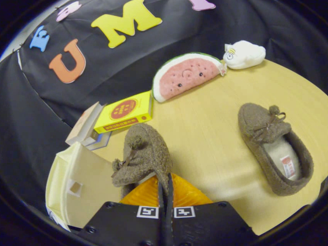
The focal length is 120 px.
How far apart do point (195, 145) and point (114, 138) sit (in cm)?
35.4

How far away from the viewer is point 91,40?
48.5 centimetres

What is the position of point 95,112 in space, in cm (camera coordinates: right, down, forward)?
(-38.1, -6.3, 60.6)

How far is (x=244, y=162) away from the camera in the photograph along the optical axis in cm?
19.0

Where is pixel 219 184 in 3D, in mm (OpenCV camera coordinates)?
(101, 134, 187)

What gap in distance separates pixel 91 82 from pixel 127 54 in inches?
12.85

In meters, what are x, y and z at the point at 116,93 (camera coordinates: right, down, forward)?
(-0.324, -0.226, 0.779)

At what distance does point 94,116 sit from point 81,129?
0.410ft

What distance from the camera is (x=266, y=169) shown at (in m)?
0.135

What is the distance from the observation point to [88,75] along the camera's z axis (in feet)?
2.165

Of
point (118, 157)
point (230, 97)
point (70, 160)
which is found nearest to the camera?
point (70, 160)

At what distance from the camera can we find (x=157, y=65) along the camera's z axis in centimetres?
66.1

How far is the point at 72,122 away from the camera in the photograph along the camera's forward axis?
0.915m

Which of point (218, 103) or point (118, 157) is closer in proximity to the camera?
point (218, 103)

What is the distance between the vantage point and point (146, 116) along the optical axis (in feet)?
1.450

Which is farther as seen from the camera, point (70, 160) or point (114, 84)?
point (114, 84)

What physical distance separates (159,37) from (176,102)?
476 millimetres

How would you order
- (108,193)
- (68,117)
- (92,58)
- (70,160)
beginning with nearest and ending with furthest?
(70,160) → (108,193) → (92,58) → (68,117)

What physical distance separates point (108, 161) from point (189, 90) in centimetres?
41.0

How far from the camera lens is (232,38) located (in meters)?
0.499

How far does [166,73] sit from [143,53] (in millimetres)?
337

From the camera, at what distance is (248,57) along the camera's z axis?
1.031 feet

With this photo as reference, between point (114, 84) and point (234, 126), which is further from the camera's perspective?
point (114, 84)
